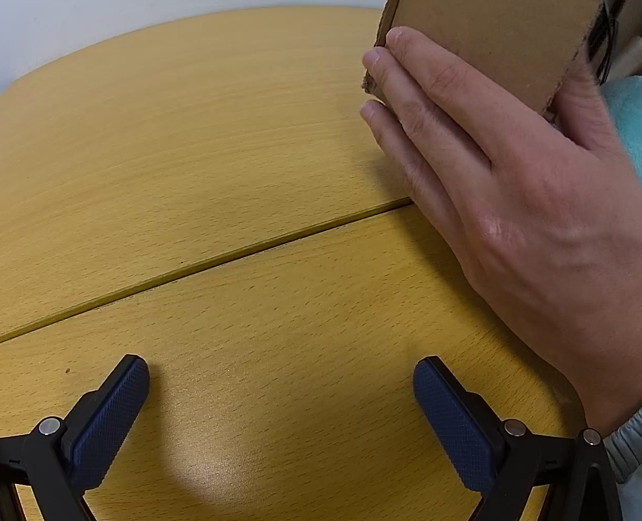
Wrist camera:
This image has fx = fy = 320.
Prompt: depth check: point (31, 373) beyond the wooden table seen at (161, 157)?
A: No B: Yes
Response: A

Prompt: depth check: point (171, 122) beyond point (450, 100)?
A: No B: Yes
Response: B

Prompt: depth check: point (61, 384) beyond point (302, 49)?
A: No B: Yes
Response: A

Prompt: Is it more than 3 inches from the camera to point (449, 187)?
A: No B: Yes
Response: B

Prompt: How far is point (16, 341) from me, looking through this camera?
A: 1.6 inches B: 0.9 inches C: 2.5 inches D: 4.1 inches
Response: D

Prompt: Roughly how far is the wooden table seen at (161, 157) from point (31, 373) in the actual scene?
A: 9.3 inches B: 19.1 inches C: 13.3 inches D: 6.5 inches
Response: D

